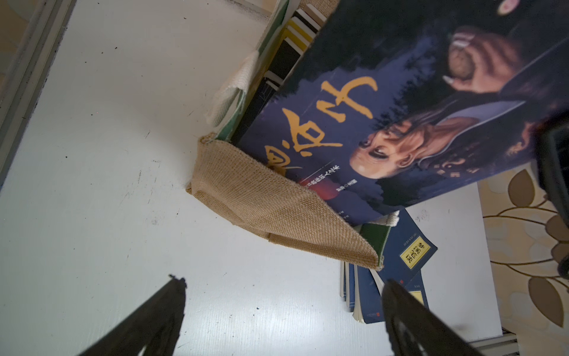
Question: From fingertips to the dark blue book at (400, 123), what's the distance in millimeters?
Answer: 116mm

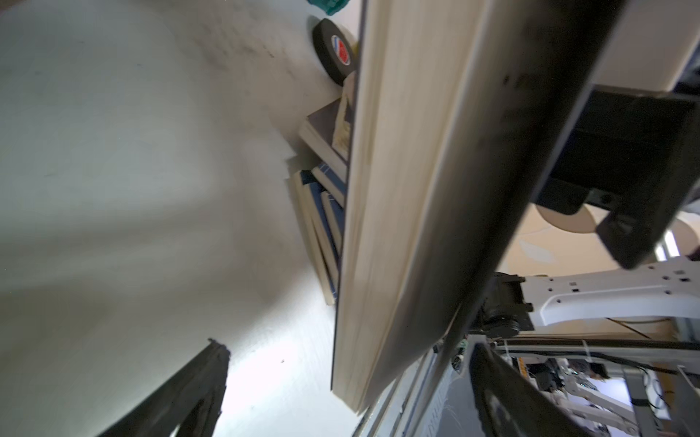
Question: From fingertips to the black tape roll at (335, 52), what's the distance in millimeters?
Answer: 378mm

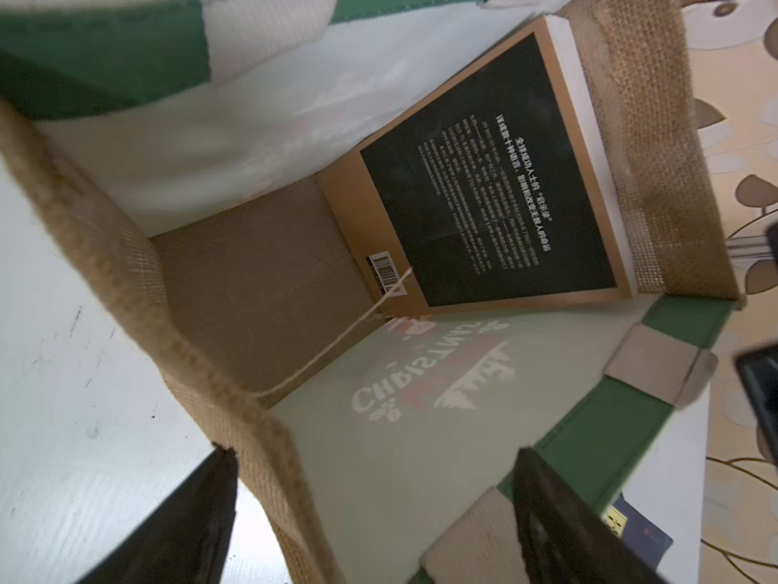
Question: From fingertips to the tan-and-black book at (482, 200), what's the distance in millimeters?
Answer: 176mm

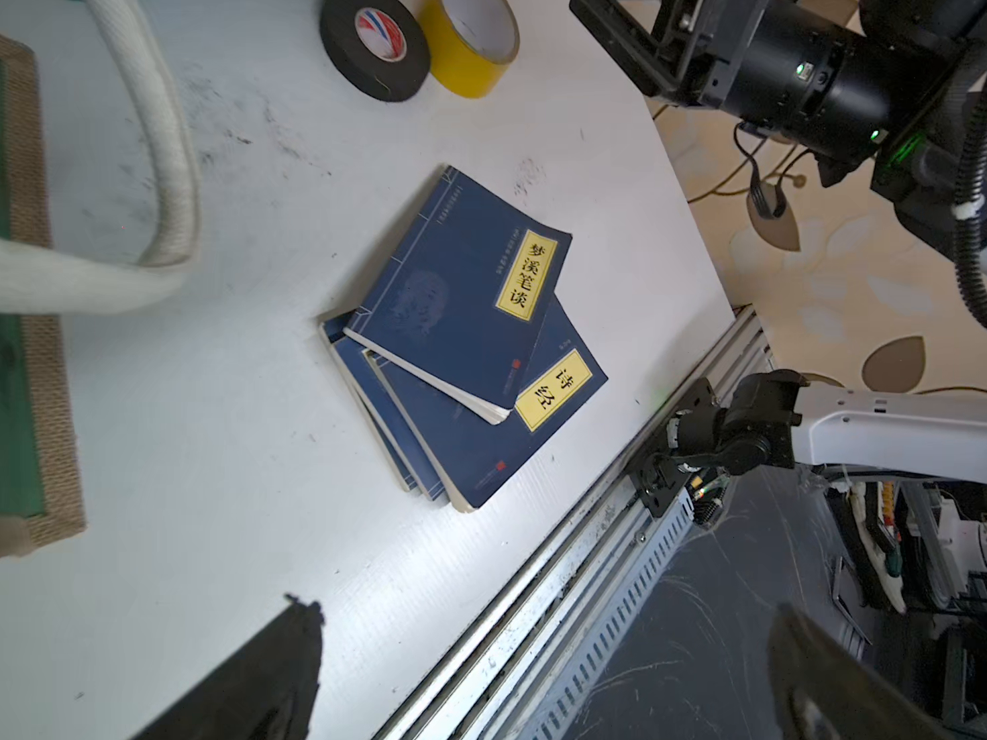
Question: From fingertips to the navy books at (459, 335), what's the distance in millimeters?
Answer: 262mm

